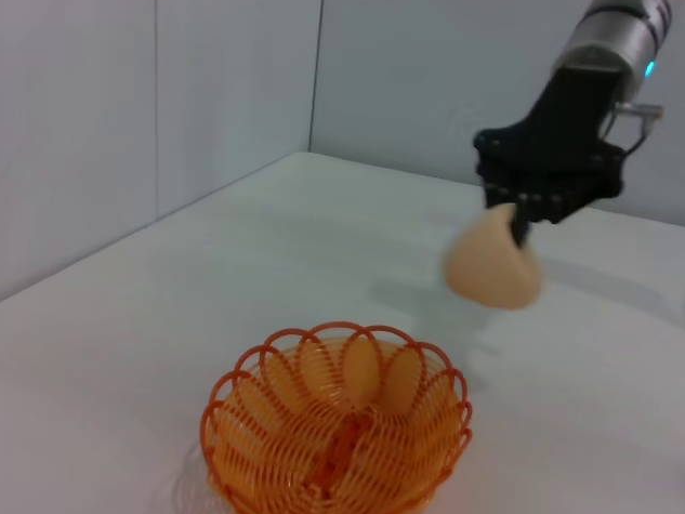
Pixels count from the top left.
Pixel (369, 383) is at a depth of 418 millimetres.
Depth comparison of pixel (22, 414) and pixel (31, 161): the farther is pixel (31, 161).
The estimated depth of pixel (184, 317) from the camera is 503 millimetres.
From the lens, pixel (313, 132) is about 941 millimetres away.
